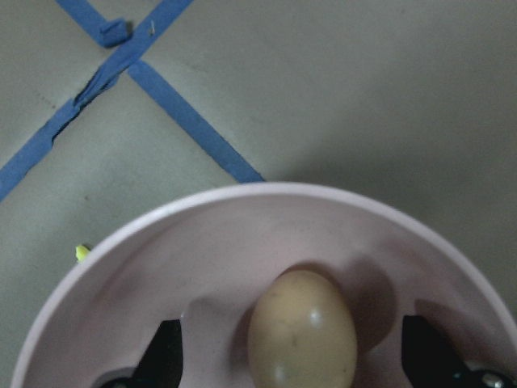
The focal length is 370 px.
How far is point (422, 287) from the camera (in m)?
0.134
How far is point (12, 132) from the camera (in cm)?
16.6
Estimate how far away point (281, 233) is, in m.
0.153
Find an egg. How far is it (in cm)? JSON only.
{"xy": [302, 341], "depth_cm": 13.4}
